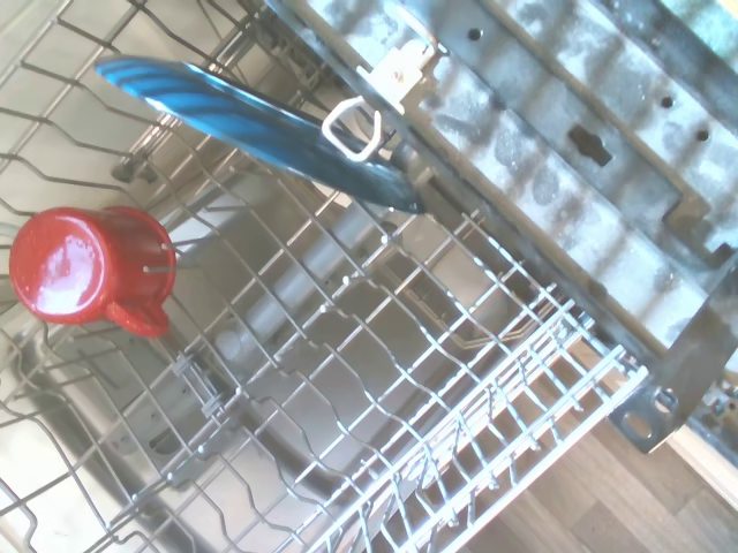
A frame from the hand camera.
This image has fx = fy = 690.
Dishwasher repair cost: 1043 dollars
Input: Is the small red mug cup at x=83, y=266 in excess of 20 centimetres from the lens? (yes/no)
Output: yes
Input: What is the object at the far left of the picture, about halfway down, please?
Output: A red mug
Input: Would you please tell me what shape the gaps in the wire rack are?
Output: Roughly four-sided
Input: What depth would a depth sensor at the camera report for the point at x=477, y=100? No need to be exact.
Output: 32 centimetres
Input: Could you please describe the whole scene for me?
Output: The view looks down into a wire dishwasher rack holding a red mug and a blue dish standing on its edge. Metal panels with holes fill the upper right, and a wood-look floor is visible at the lower right.
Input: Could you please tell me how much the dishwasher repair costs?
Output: The dishwasher repair costs 1043 dollars.
